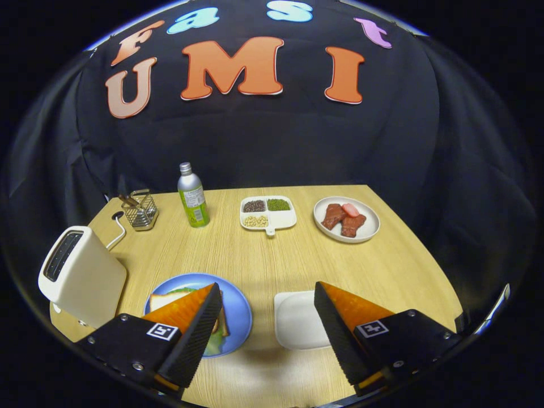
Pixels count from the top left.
Of the spot at pixel <385, 298> and the spot at pixel <298, 194>, the lower depth value goes to the spot at pixel <385, 298>.
The depth of the spot at pixel <120, 227> is 17.8 in.
From the camera's viewpoint, the farther of the spot at pixel <354, 321> and the spot at pixel <402, 272> is the spot at pixel <402, 272>.
The spot at pixel <389, 170> is at a depth of 28.6 in.
Measured point to point, the spot at pixel <298, 194> and the spot at pixel <293, 302> are 18.2 in apart.
In camera coordinates, the spot at pixel <293, 302> has a depth of 11.6 in.
